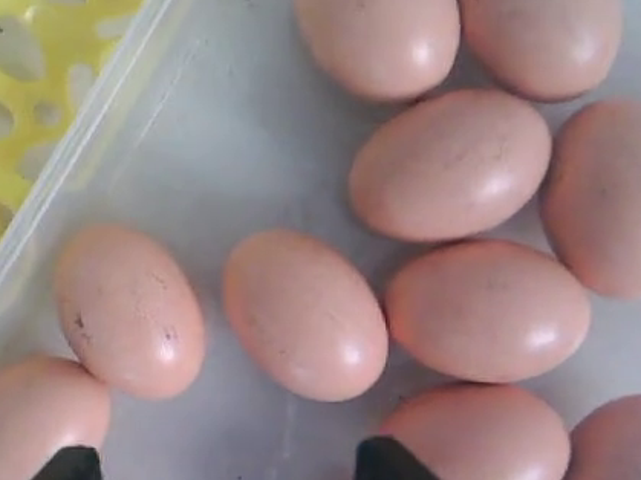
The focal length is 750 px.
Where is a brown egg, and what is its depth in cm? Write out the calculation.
Location: (456, 164)
Endpoints: (428, 101), (472, 233)
Apparent size = sqrt((472 - 428)^2 + (233 - 101)^2) = 139 px
Physical size: about 4.1 cm
Distance from the camera = focal length * physical size / apparent size = 750 * 4.1 / 139 = 22.1 cm
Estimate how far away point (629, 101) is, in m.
0.221
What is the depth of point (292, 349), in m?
0.222
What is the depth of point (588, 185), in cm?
21.7
